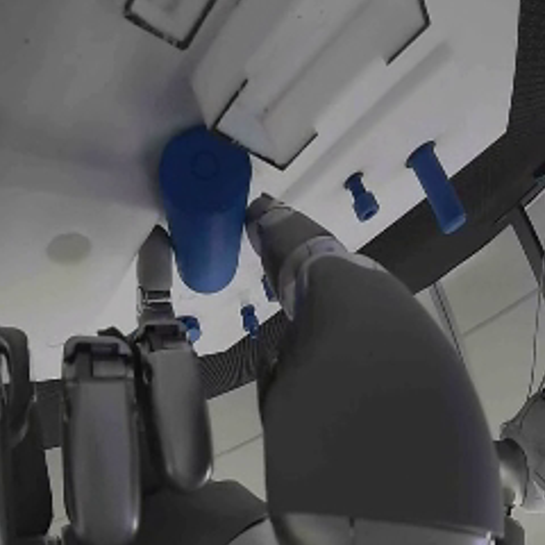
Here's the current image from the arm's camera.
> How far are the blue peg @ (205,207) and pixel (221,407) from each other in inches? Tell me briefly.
About 54 inches apart.
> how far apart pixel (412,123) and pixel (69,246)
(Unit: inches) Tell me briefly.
Roughly 7 inches in a straight line.
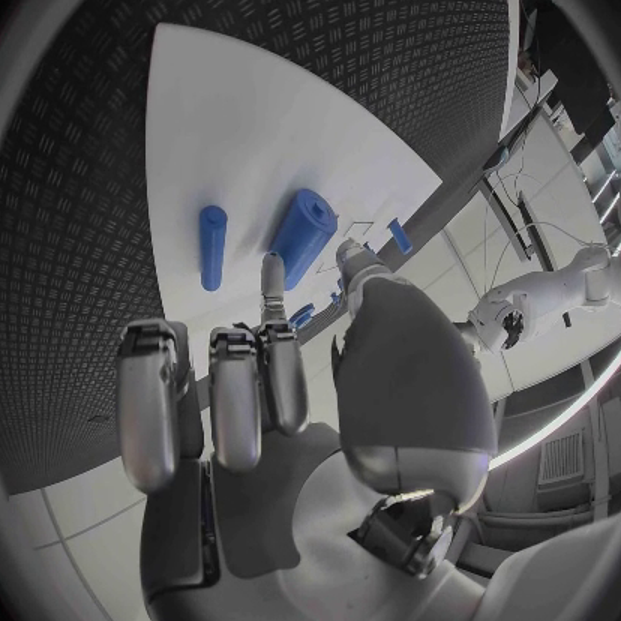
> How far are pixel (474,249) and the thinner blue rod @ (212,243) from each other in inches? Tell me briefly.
About 59 inches apart.
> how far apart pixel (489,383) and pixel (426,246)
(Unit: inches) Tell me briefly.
Roughly 37 inches in a straight line.
